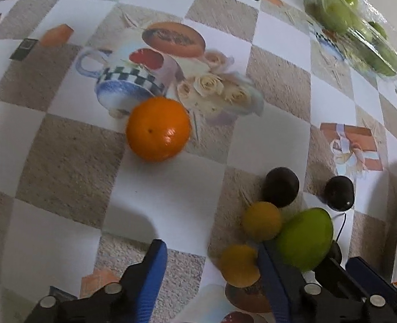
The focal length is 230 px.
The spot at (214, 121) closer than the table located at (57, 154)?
no

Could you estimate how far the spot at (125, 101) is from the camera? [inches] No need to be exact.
6 in

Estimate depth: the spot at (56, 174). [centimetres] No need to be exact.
13 cm

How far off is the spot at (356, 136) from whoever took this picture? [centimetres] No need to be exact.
20 cm

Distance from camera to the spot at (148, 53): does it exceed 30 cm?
no

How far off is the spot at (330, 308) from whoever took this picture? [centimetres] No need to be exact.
6 cm

